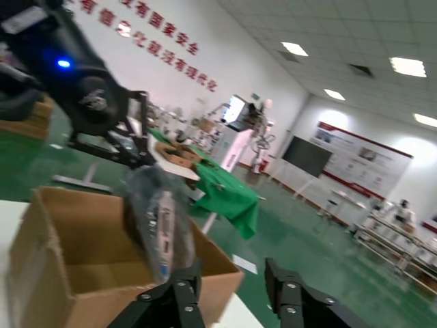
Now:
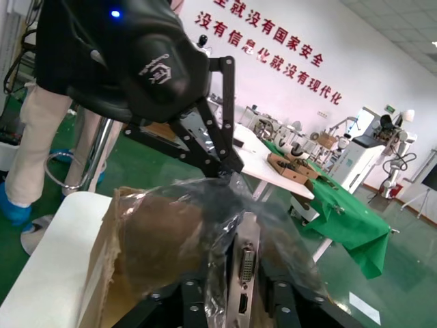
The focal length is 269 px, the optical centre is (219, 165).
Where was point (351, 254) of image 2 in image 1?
[232, 222]
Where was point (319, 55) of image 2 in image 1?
[195, 44]
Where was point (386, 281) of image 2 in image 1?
[259, 240]
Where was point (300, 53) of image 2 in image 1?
[177, 40]
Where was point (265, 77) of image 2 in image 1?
[143, 62]
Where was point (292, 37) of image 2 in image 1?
[168, 24]
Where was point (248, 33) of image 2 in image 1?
[121, 13]
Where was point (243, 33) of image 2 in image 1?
[115, 12]
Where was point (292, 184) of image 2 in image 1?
[180, 169]
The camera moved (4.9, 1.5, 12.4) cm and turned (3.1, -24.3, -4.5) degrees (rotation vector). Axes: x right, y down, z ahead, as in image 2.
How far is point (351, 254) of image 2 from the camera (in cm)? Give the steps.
Same point in image 1: (232, 222)
Lens distortion: small
Without the rotation = (232, 222) rotated by (-3.1, 24.3, 4.5) degrees = (351, 251)
Parallax in y = 251 - 254 = -3 px, too small to triangulate
Depth ≈ 177.7 cm
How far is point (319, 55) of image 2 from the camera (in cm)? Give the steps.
Same point in image 1: (195, 44)
Lens distortion: small
Without the rotation = (195, 44) rotated by (-3.1, 24.3, 4.5) degrees = (322, 58)
Parallax in x = 322 - 319 = 3 px, too small to triangulate
Depth ≈ 643.2 cm
